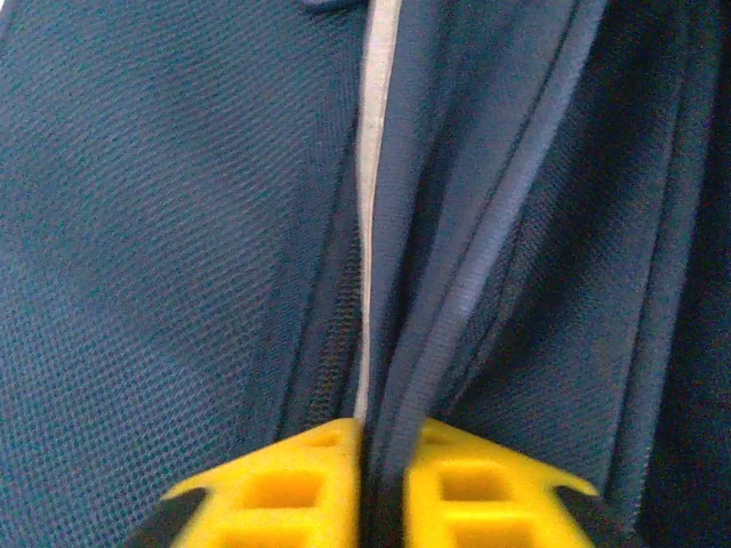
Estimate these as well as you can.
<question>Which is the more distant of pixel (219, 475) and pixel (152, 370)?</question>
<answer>pixel (152, 370)</answer>
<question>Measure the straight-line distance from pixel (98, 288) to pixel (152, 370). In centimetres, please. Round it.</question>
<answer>3</answer>
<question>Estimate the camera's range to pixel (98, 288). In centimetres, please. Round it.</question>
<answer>12</answer>
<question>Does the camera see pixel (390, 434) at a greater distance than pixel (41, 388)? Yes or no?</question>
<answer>no</answer>
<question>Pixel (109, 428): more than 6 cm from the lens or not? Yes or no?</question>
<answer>yes</answer>
